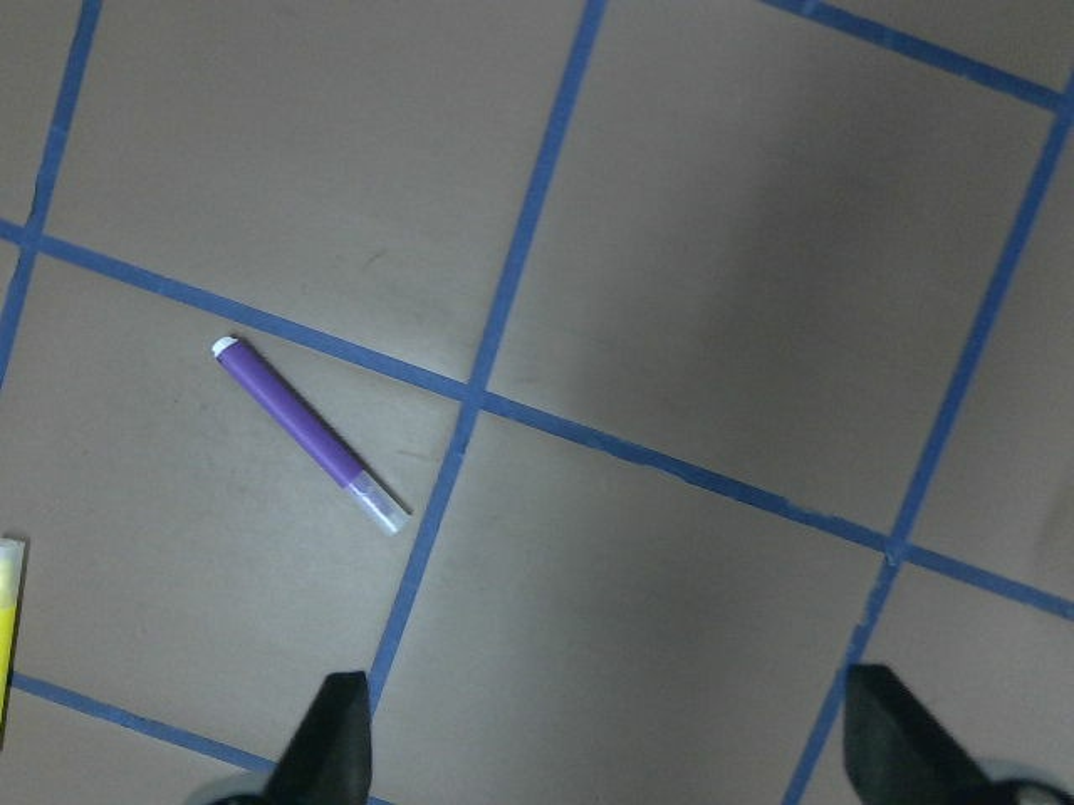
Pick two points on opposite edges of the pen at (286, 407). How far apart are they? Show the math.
Actual size ≈ 13.4 cm
Endpoints: (220, 340), (403, 525)
Apparent size = sqrt((403 - 220)^2 + (525 - 340)^2) = 260 px
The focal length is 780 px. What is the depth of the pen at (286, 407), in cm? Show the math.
Distance from the camera = focal length * actual size / apparent size = 780 * 13.4 / 260 = 40.2 cm
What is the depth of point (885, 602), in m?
0.425
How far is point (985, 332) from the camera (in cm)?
40.5
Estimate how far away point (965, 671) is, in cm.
42.9
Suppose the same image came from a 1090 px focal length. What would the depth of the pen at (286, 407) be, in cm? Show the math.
Distance from the camera = focal length * actual size / apparent size = 1090 * 13.4 / 260 = 56.2 cm
